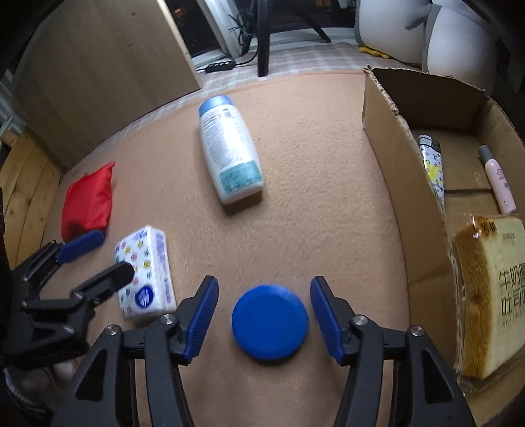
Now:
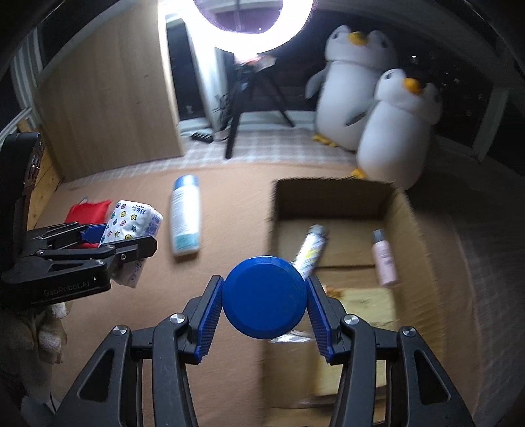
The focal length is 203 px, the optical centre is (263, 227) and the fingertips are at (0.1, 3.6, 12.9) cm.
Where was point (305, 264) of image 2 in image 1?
[437, 185]
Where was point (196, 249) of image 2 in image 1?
[259, 186]
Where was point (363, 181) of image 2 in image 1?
[460, 83]
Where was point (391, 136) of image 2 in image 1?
[464, 43]
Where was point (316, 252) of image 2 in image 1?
[439, 170]
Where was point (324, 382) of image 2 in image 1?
[489, 357]
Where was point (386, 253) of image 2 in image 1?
[501, 174]
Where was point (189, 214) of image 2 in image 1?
[233, 138]
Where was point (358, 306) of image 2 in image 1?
[507, 242]
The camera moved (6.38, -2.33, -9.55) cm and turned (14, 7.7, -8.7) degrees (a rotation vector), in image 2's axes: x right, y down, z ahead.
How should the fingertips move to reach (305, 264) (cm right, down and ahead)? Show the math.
In image 1: (437, 185)
Lens distortion: too large to triangulate
Depth ~ 21.7 cm
Right of the camera = (x - centre x) * depth / focal length = (305 - 263) * 21.7 / 203 = 4.5 cm
Down from the camera = (y - centre y) * depth / focal length = (264 - 227) * 21.7 / 203 = 4.0 cm
From the fingertips = (right, down, depth) - fingertips = (4.5, 4.0, 21.7) - (0.1, 3.6, 12.9) = (4.4, 0.4, 8.8) cm
If I closed now, would that point be between the fingertips? no
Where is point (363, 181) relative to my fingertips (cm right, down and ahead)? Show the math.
In image 1: (460, 83)
Lens distortion: too large to triangulate
Depth ~ 22.7 cm
Right of the camera ~ 12.5 cm
Down from the camera ~ -5.7 cm
From the fingertips = (right, down, depth) - fingertips = (12.5, -5.7, 22.7) - (0.1, 3.6, 12.9) = (12.4, -9.3, 9.8) cm
If I closed now, would that point be between the fingertips? no
